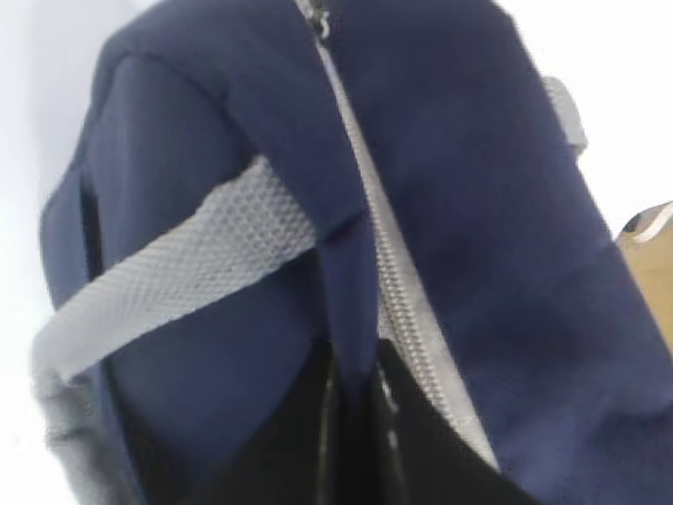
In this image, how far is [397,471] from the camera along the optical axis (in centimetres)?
7.3

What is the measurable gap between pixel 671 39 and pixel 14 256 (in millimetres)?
452

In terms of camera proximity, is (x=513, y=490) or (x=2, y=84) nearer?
(x=513, y=490)

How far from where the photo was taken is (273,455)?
0.077 m

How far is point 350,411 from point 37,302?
0.745 ft

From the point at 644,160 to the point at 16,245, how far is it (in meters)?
0.401

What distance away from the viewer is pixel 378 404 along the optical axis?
3.58 inches

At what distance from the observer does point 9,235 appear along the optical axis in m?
0.272

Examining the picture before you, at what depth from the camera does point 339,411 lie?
9.3 centimetres

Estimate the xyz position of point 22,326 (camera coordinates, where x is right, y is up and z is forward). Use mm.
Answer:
(-148, -35, 273)

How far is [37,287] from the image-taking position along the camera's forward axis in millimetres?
275

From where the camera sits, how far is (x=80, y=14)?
0.283 meters

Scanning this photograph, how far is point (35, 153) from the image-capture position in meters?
0.276

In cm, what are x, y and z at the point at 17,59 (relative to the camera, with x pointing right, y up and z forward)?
(-15.4, 9.3, 27.3)

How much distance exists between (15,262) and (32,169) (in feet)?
0.148

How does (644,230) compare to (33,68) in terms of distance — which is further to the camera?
(644,230)

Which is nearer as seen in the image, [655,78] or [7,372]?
[7,372]
